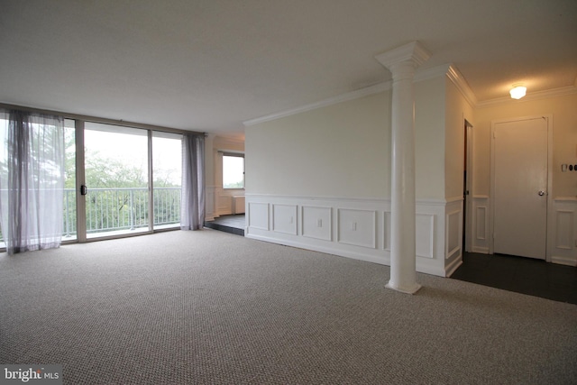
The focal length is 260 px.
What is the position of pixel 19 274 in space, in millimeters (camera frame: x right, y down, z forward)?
(-3320, 1012, 3225)

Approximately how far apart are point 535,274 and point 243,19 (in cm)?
426

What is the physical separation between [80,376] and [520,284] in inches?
156

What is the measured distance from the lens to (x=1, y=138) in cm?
416

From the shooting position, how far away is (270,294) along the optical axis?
8.63 feet

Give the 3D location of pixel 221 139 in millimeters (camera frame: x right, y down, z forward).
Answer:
(-1955, -1548, 7609)

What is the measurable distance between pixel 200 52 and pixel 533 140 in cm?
459

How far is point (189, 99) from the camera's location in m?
4.09

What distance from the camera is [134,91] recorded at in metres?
3.69

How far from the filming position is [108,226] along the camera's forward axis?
5.62 metres

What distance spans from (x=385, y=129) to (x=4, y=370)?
4.04 meters

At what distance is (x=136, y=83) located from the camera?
3400mm

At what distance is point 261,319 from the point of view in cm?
214

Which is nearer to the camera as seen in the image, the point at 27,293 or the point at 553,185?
the point at 27,293

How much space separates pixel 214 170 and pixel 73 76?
14.0 ft

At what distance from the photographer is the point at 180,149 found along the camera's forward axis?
21.0ft

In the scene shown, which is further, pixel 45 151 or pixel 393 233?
pixel 45 151

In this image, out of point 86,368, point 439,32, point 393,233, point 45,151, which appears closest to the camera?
point 86,368

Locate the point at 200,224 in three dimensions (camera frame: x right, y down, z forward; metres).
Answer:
(-2.20, 0.79, 6.53)

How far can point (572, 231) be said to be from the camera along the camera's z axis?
351 centimetres

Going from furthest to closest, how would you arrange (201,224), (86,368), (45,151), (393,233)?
(201,224), (45,151), (393,233), (86,368)

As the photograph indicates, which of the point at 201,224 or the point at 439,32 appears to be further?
the point at 201,224

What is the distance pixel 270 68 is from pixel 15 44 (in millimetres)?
2397
